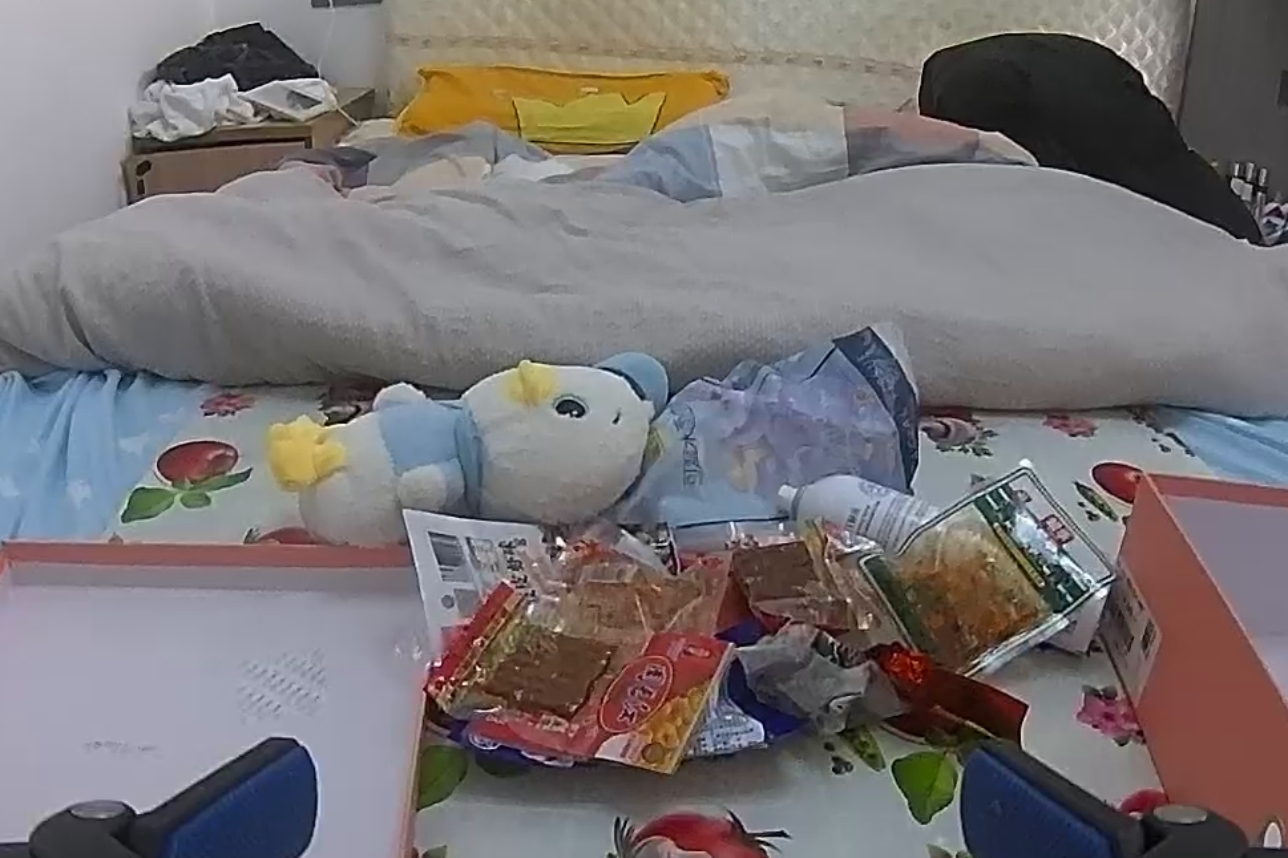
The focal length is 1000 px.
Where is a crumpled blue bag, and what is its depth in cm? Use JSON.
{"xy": [806, 428], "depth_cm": 68.0}
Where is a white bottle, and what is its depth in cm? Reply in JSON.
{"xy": [855, 510], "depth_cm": 63.1}
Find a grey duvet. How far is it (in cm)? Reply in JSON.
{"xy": [646, 279], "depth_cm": 90.9}
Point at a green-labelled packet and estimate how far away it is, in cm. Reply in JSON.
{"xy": [976, 582], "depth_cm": 57.3}
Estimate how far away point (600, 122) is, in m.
1.70
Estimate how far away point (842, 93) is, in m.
1.97
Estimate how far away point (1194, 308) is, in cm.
90.2
